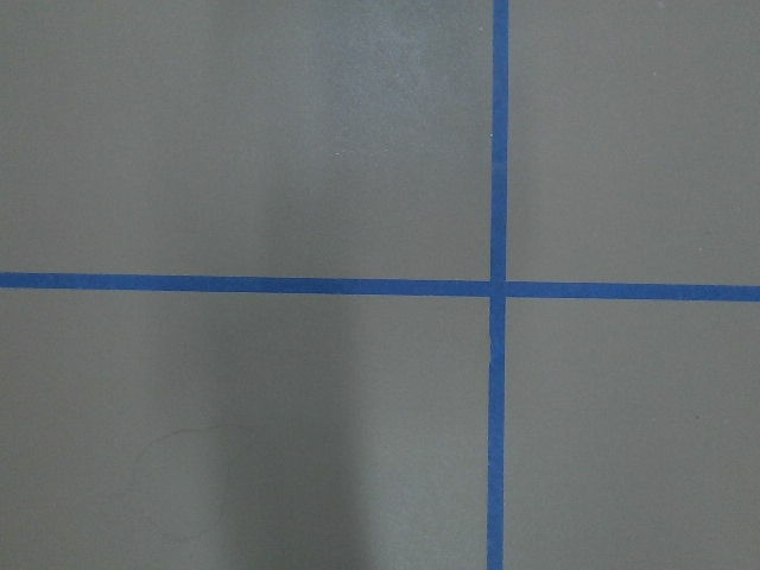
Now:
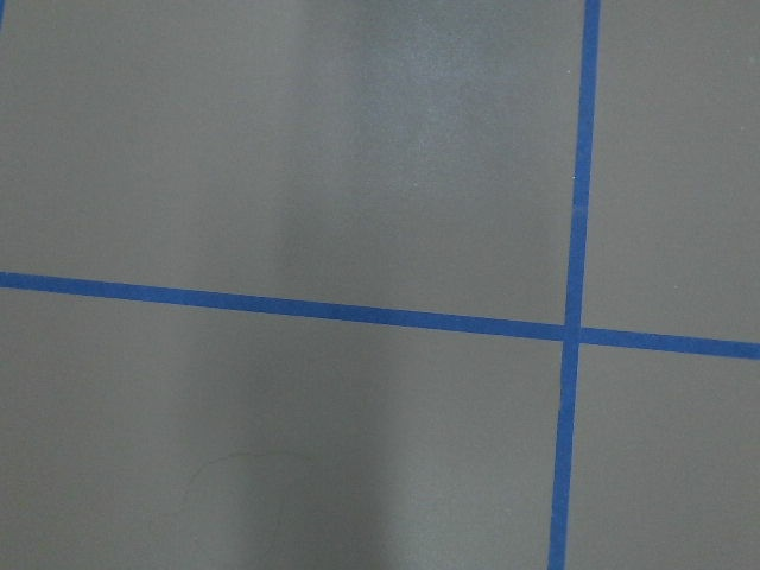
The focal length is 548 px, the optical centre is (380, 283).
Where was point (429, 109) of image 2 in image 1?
[345, 77]
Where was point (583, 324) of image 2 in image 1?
[508, 279]
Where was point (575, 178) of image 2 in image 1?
[493, 136]
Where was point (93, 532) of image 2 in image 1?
[47, 516]
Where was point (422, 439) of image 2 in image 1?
[360, 402]
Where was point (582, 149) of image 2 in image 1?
[498, 106]
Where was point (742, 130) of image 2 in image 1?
[653, 76]
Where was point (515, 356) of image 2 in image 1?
[445, 315]
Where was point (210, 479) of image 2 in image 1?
[157, 456]
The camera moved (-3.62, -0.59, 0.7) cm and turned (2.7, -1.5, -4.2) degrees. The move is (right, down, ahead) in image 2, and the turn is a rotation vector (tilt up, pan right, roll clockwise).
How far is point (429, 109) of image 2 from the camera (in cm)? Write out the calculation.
Same point in image 1: (345, 77)
Lens distortion: small
Without the rotation = (345, 77) rotated by (-2.7, 1.5, 4.2) degrees = (374, 105)
Disparity in x = 374 - 429 = -55 px
Pixels from centre = 374 - 380 = -6 px
Depth = (focal length * move right - pixels from centre * move ahead) / disparity = (548 * (-3.62) - (-6) * 0.7) / (-55) = (-1983.76 - (-4.2)) / (-55) = -1979.56 / (-55) = 36.0 cm
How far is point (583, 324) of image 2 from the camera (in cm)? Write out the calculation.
Same point in image 1: (508, 279)
Lens distortion: small
Without the rotation = (508, 279) rotated by (-2.7, 1.5, 4.2) degrees = (522, 315)
Disparity in x = 522 - 583 = -61 px
Pixels from centre = 522 - 380 = 142 px
Depth = (focal length * move right - pixels from centre * move ahead) / disparity = (548 * (-3.62) - 142 * 0.7) / (-61) = (-1983.76 - 99.4) / (-61) = -2083.16 / (-61) = 34.2 cm
